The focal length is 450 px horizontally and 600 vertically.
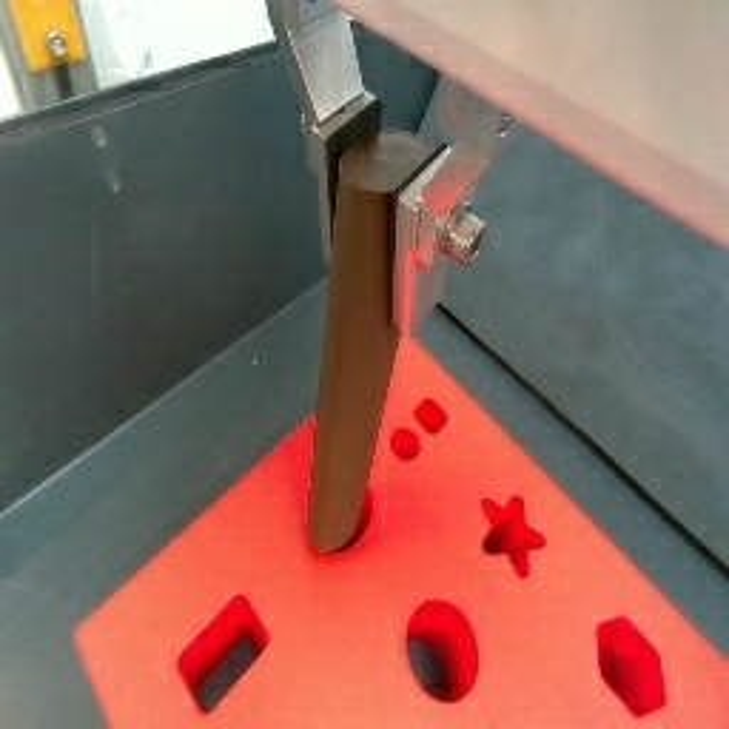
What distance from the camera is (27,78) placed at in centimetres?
25.4

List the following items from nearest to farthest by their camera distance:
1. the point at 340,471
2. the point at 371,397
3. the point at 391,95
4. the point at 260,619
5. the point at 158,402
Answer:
the point at 371,397 → the point at 340,471 → the point at 260,619 → the point at 158,402 → the point at 391,95

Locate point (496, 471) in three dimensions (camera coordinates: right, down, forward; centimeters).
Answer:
(8.4, 4.8, 26.5)

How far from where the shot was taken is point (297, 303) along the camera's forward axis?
0.389 meters

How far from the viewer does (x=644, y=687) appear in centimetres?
22.5

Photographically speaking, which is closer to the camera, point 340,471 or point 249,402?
point 340,471

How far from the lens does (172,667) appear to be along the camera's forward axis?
0.626 ft

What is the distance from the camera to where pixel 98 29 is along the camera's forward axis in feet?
0.885

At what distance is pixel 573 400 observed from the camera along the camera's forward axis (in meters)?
0.350

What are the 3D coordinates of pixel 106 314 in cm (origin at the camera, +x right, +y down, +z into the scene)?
(-15.5, -2.3, 27.5)

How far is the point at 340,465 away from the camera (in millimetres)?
180

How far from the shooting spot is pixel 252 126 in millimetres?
308

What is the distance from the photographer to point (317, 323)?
0.379 metres

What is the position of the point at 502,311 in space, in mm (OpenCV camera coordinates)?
(125, -34, 379)

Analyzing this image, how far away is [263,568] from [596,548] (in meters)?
0.183

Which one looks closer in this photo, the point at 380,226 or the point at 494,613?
the point at 380,226

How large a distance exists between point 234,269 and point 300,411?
0.094 m

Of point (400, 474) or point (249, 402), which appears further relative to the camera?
point (249, 402)

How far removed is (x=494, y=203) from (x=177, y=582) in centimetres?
32.7

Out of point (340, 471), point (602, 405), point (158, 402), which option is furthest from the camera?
point (602, 405)

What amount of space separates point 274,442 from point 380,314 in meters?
0.195

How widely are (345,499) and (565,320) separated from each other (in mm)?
247

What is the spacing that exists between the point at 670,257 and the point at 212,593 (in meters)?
0.350
